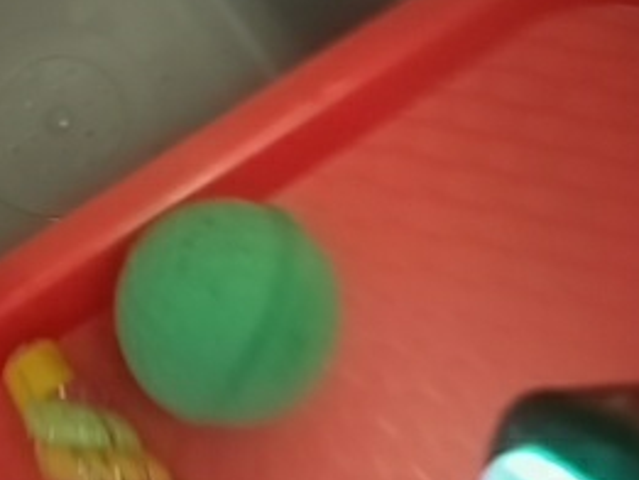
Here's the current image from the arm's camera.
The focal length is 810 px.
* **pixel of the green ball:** (x=226, y=312)
